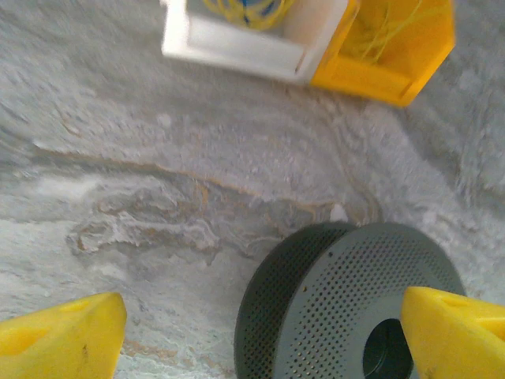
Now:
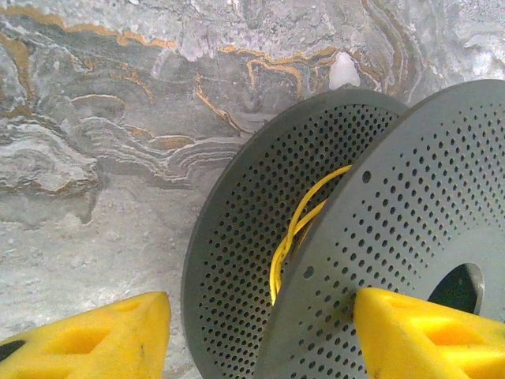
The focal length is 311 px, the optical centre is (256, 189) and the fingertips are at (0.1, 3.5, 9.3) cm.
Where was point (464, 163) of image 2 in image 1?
[382, 258]
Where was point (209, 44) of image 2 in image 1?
[274, 195]
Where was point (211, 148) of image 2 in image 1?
[268, 241]
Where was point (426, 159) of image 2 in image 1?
[360, 252]
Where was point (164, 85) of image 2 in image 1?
[253, 211]
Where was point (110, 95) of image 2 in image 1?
[231, 212]
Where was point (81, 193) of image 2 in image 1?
[210, 252]
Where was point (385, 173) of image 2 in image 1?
[339, 254]
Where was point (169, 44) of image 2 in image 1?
[257, 194]
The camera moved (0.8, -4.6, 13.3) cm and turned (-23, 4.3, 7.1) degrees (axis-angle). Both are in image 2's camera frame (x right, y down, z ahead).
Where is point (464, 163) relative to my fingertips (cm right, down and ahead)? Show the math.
Match in image 1: (382, 258)
Lens distortion: small
Without the rotation = (382, 258) rotated by (23, -4.3, -7.1) degrees = (355, 117)
Parallax in x = 355 - 464 = -109 px
Pixels from centre = 355 - 256 = 99 px
Depth = (focal length * move right - pixels from centre * move ahead) / parallax = (311 * 0.8 - 99 * 13.3) / (-109) = (248.8 - 1316.7) / (-109) = -1067.9 / (-109) = 9.8 cm
Right of the camera ~ 6.7 cm
Down from the camera ~ -0.9 cm
From the fingertips = (right, down, depth) - fingertips = (6.7, -0.9, 9.8) - (0.1, 3.5, 9.3) = (6.6, -4.4, 0.5) cm
Between the fingers? no
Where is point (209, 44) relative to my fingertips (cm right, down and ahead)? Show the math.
Match in image 1: (274, 195)
Lens distortion: small
Without the rotation = (274, 195) rotated by (23, -4.3, -7.1) degrees = (243, 63)
Parallax in x = 243 - 209 = 34 px
Pixels from centre = 243 - 256 = -13 px
Depth = (focal length * move right - pixels from centre * move ahead) / parallax = (311 * 0.8 - (-13) * 13.3) / 34 = (248.8 - (-172.9)) / 34 = 421.7 / 34 = 12.4 cm
Right of the camera = (x - centre x) * depth / focal length = (209 - 256) * 12.4 / 311 = -1.9 cm
Down from the camera = (y - centre y) * depth / focal length = (44 - 189) * 12.4 / 311 = -5.8 cm
From the fingertips = (right, down, depth) - fingertips = (-1.9, -5.8, 12.4) - (0.1, 3.5, 9.3) = (-2.0, -9.3, 3.1) cm
Between the fingers? no
